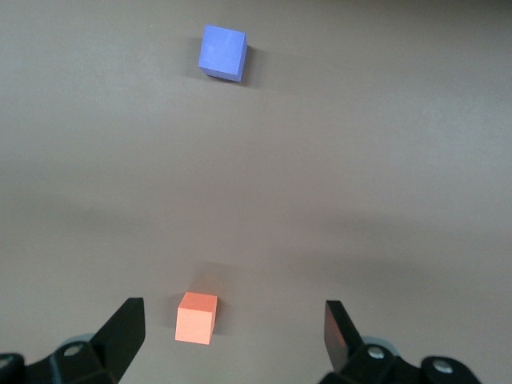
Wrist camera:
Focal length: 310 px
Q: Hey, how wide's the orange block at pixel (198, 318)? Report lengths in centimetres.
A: 6.4 cm
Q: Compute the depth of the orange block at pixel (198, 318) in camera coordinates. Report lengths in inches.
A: 20.8 in
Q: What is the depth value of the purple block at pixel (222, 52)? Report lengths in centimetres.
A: 45.1 cm
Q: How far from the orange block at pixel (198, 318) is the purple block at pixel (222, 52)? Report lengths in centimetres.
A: 43.0 cm
